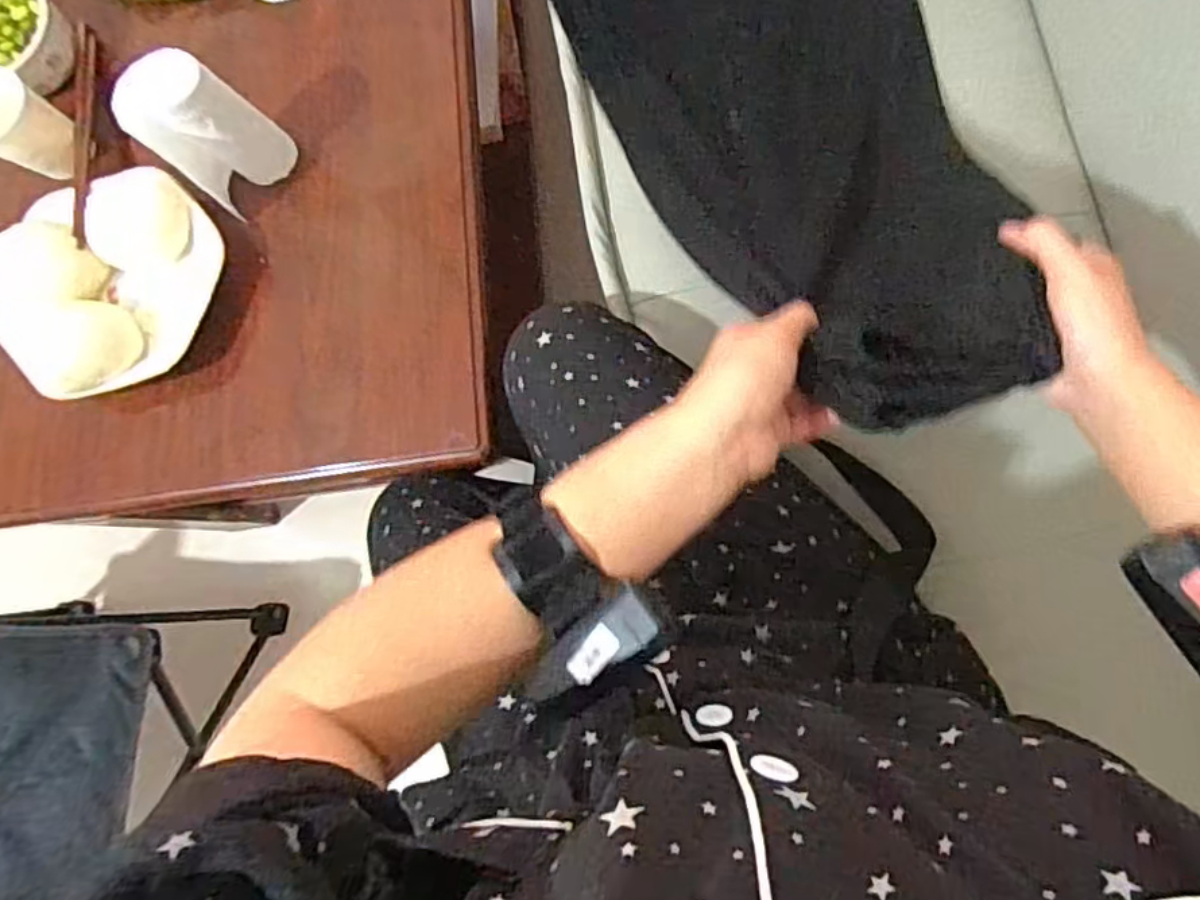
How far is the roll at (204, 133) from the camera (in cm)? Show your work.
Opposite edges: (125, 67), (276, 184)
Actual size ≈ 15.8 cm
Apparent size = √((276 − 125)² + (184 − 67)²) = 191 px
Focal length ≈ 770 px
Depth = focal length × actual size ÷ apparent size = 770 × 15.8 ÷ 191 = 63.7 cm
